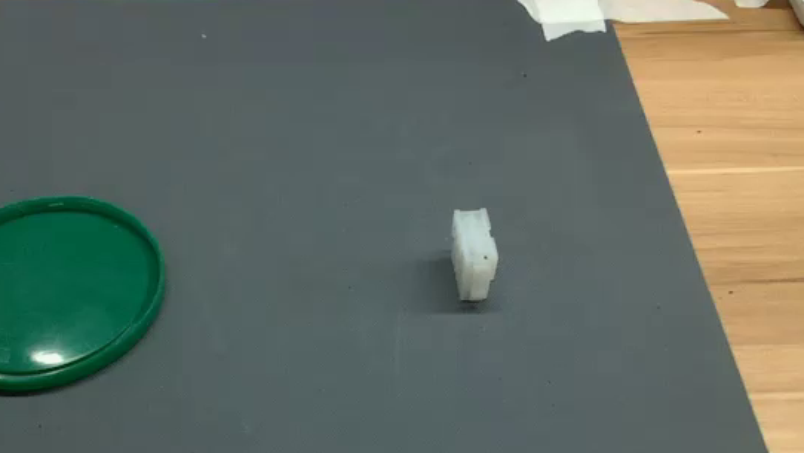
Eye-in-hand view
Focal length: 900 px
Prompt: A lid slides in horizontally and hides the white terminal only after hiding the green lid. From which side of the image does it enter: right or left?
(a) right
(b) left
Response: (b)

Prompt: If the robot visits the green lid first and then the white terminal, which way does it travel between them, left or right?
(a) right
(b) left
Response: (a)

Prompt: Would recording the width of the white terminal in place of the width of the green lid underestimate or overestimate the true width of the green lid?
(a) underestimate
(b) overestimate
Response: (a)

